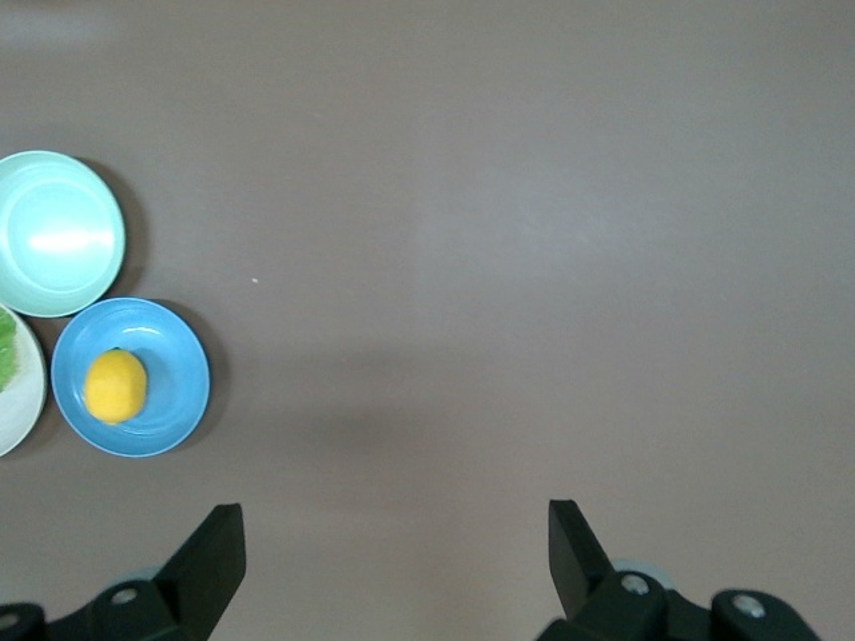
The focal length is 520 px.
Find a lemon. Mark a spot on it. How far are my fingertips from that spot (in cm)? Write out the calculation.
Where the fingertips would meet: at (396, 510), depth ≈ 16.4 cm
Lemon: at (114, 387), depth ≈ 59.0 cm
Ahead = object depth − fingertip depth = 59.0 − 16.4 = 42.6 cm
Right of the fingertips ≈ -35.3 cm
Down from the fingertips ≈ 1.5 cm
Straight-line distance = √(ahead² + right² + down²) = √(42.6² + (-35.3)² + 1.5²) = 55.3 cm
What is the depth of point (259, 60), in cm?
60.7
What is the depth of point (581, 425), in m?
0.626
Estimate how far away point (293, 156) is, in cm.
61.5
